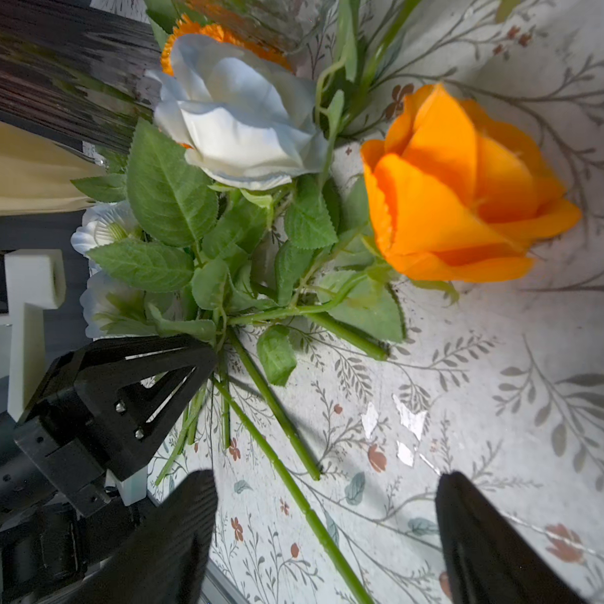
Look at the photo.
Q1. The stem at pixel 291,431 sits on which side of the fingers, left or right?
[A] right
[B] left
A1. B

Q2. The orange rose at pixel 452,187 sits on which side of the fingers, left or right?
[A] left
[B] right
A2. B

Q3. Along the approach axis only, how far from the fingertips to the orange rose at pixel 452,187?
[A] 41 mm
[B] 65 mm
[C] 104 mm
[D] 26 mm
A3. A

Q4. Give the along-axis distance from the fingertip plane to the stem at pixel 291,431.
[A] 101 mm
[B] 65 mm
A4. A

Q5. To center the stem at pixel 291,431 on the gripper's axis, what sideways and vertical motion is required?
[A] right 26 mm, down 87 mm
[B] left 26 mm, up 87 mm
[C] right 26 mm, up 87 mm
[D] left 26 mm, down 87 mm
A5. D

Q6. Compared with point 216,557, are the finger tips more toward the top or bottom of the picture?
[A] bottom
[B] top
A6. B

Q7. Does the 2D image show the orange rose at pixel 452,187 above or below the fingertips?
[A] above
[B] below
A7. A

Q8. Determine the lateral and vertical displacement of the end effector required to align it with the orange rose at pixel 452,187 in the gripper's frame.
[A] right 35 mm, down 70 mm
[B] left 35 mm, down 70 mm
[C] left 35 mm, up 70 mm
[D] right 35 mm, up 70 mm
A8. D

